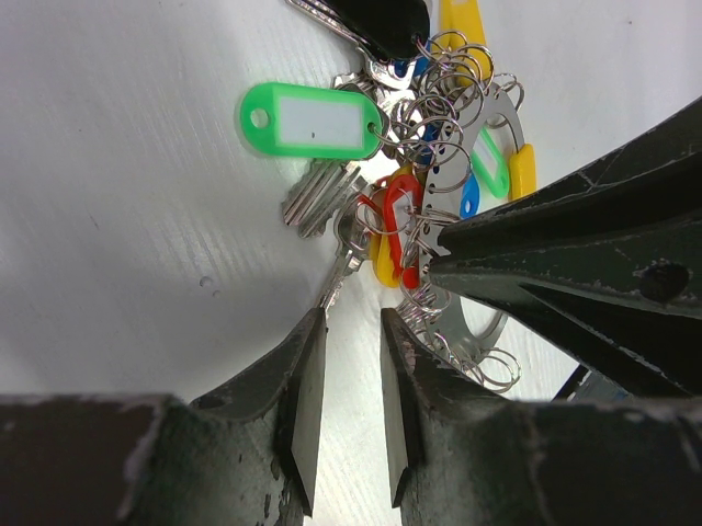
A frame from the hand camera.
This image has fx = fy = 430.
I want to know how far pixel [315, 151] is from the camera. 138 mm
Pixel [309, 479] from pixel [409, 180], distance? 107 mm
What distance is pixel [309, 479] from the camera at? 97 mm
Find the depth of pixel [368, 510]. 185 mm
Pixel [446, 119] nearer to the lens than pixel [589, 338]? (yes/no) no
